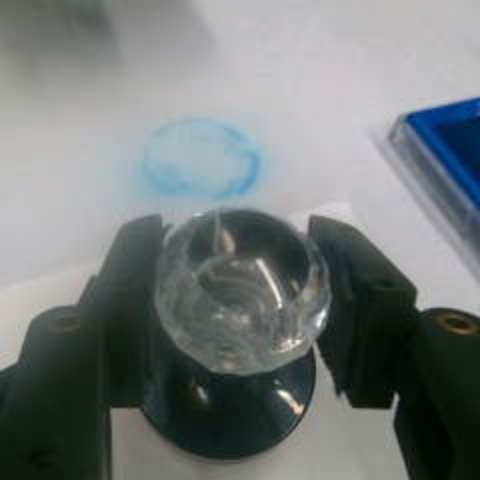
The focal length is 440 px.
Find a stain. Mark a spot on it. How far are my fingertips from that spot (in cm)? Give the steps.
Where the fingertips would meet: at (233, 273), depth ≈ 11.2 cm
Stain: at (201, 155), depth ≈ 18.6 cm
Ahead = object depth - fingertip depth = 18.6 - 11.2 = 7.4 cm
Right of the fingertips ≈ -0.8 cm
Down from the fingertips ≈ -4.5 cm
Total distance = √(ahead² + right² + down²) = √(7.4² + (-0.8)² + (-4.5)²) = 8.7 cm
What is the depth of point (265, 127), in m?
0.195
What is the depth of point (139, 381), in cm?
8.1
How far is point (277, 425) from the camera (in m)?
0.100
